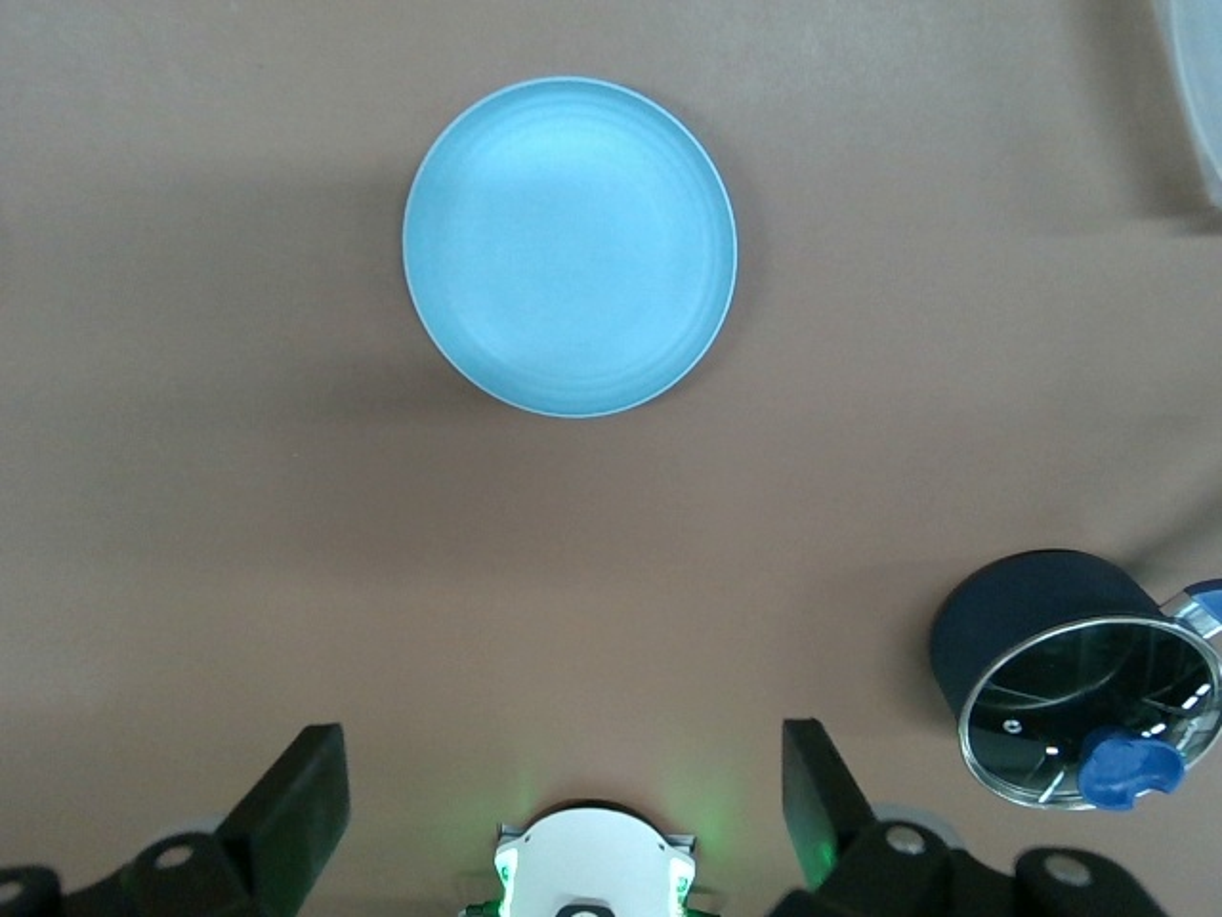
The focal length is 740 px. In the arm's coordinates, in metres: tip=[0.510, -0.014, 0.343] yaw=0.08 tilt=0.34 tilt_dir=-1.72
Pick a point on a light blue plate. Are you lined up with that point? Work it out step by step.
Light blue plate: at (569, 247)
Going straight down, the gripper lands at: (633, 324)
Error right in the image ≈ -0.039 m
Error up in the image ≈ 0.047 m
Image right, in the arm's axes = (cos(yaw), sin(yaw)) = (cos(0.08), sin(0.08)) = (0.997, 0.080)
Image up, in the arm's axes = (-sin(yaw), cos(yaw)) = (-0.080, 0.997)
Move = error right × image right + error up × image up = -0.039 × (0.997, 0.080) + 0.047 × (-0.080, 0.997) = (-0.043, 0.044) m
Goal = tip + move = (0.510, -0.014) + (-0.043, 0.044) = (0.467, 0.030) m
Length of the move = √((-0.043)² + 0.044²) = 0.062 m
Lined up (within 0.02 m)? 0.062 ≥ 0.02, so no
